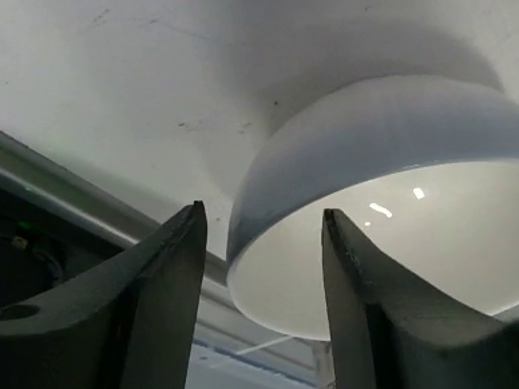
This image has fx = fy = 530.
how far forward must the claw go to be level with the glossy white ceramic bowl @ column 455, row 178
Answer: 5.2 centimeters.
Is it a move to the right to line the TCP up with the glossy white ceramic bowl @ column 455, row 178?
Answer: Yes.
